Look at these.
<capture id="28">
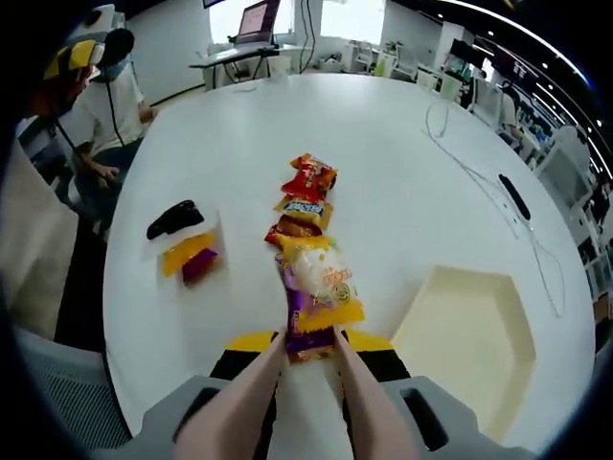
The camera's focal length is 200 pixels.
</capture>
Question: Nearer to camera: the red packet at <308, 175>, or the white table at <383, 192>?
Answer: red packet

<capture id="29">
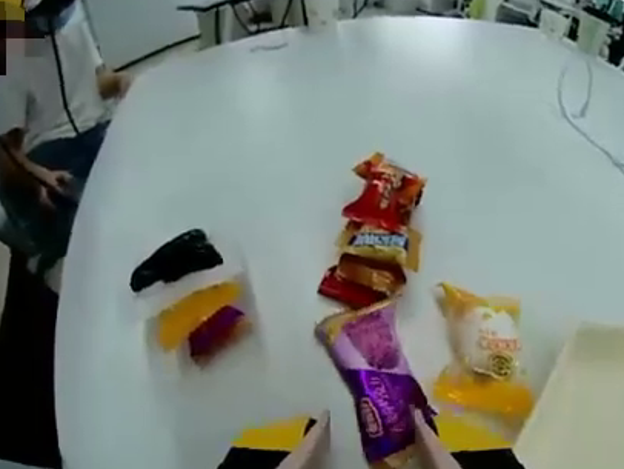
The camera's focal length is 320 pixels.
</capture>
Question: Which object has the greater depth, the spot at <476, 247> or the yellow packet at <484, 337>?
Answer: spot at <476, 247>

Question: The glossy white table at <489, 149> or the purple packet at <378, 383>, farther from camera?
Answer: glossy white table

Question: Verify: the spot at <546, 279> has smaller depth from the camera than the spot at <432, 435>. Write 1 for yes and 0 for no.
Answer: 0

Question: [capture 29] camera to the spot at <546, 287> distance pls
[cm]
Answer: 16.4

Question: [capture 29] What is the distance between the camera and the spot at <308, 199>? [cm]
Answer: 23.6

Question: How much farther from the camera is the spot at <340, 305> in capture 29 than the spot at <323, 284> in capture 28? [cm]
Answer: 5.7

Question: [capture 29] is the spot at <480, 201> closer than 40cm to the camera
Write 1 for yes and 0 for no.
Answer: 1

